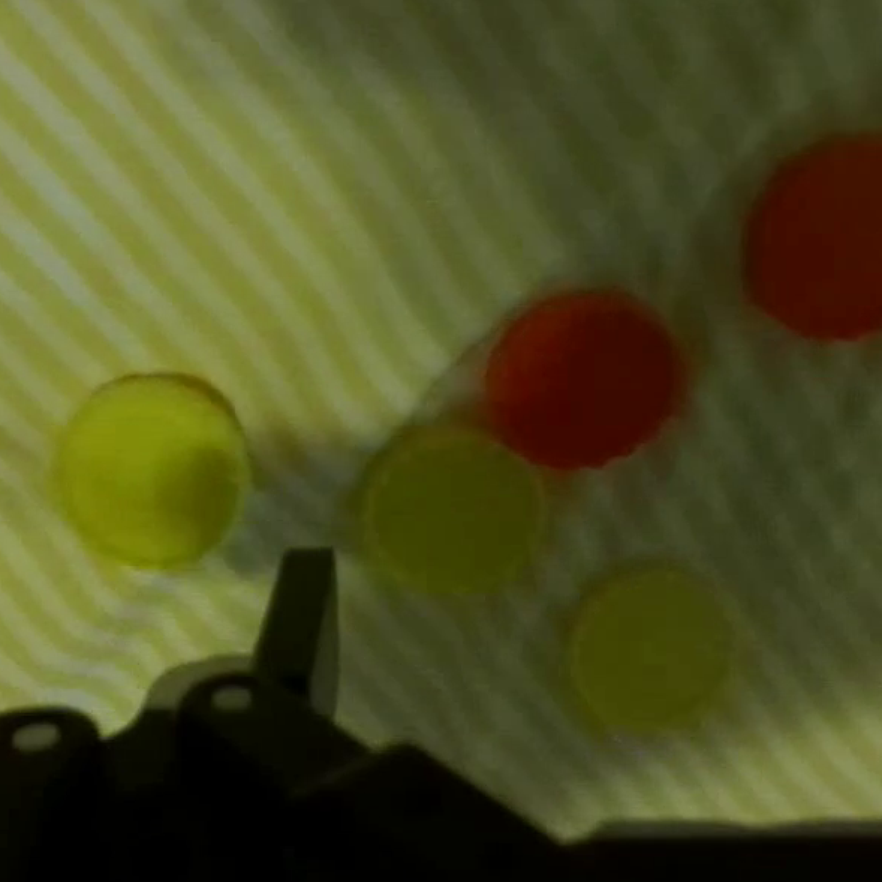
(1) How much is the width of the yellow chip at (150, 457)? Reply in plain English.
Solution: About 3.2 cm across.
